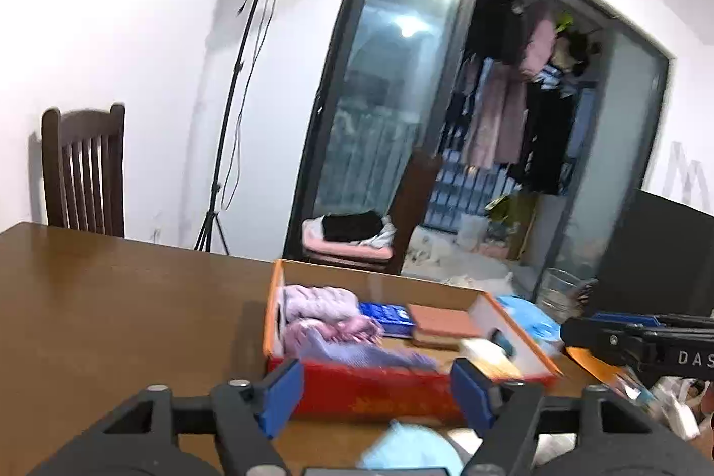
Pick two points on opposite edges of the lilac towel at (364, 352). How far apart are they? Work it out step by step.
True span ≈ 13.2 cm
Edge pixels: (305, 343), (437, 365)
Span in pixels = √((437 − 305)² + (365 − 343)²) = 134 px
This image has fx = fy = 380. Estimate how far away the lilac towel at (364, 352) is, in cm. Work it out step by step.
Distance = focal length × true span ÷ span in pixels = 380 × 13.2 ÷ 134 = 37.4 cm
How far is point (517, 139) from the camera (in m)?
2.985
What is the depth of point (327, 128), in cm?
182.7
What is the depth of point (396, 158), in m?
2.066
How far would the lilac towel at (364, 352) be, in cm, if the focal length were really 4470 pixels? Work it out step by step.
Distance = focal length × true span ÷ span in pixels = 4470 × 13.2 ÷ 134 = 440.3 cm
